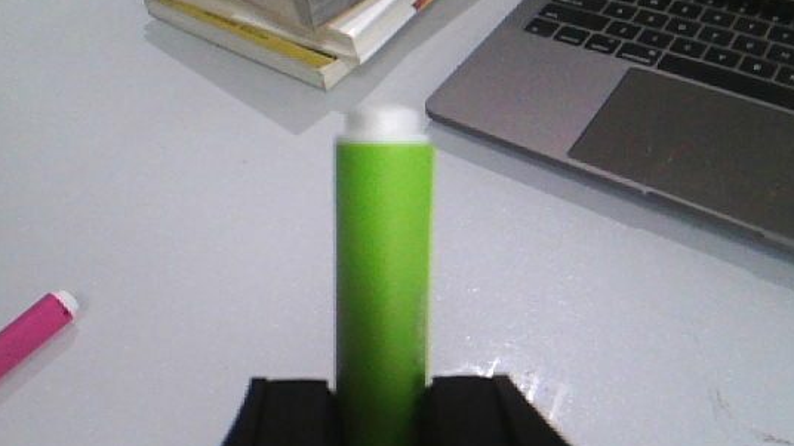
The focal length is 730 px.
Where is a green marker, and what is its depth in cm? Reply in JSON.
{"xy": [384, 150], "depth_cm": 9.7}
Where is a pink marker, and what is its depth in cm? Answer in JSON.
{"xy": [33, 328], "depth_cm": 31.3}
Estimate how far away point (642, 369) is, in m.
0.30
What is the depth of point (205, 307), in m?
0.33
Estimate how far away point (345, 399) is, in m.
0.11
